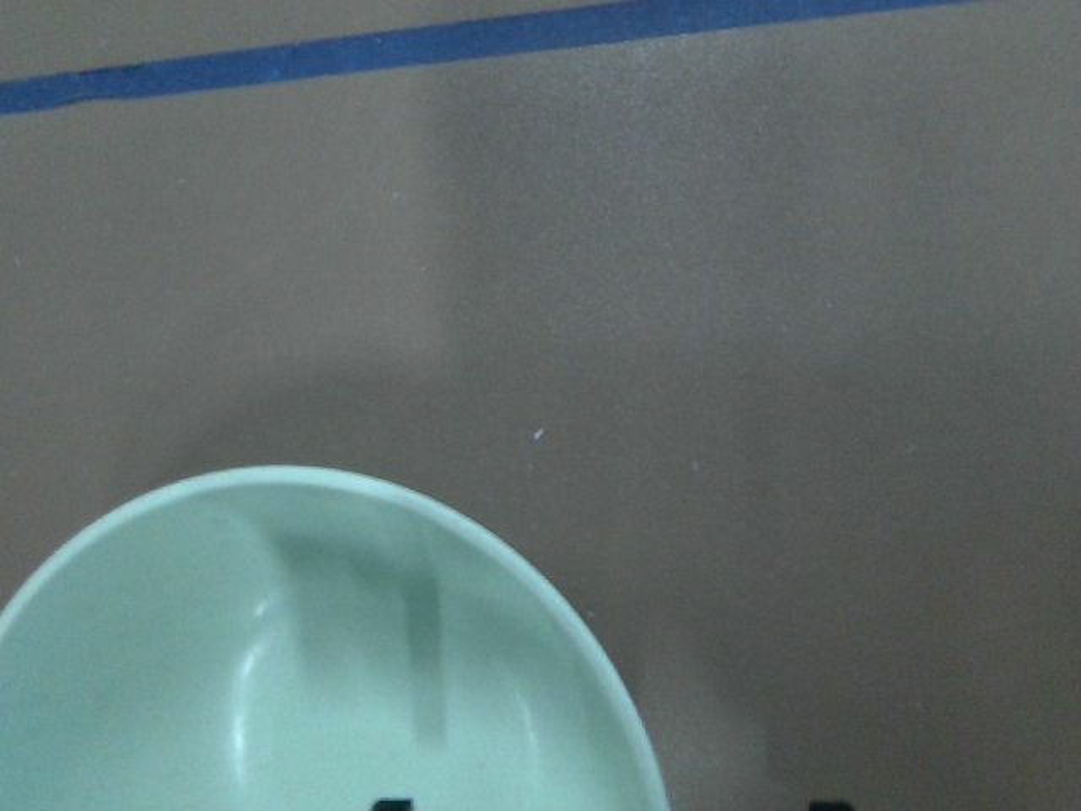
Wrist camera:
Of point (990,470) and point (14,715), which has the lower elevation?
point (990,470)
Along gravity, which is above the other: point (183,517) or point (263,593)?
point (183,517)
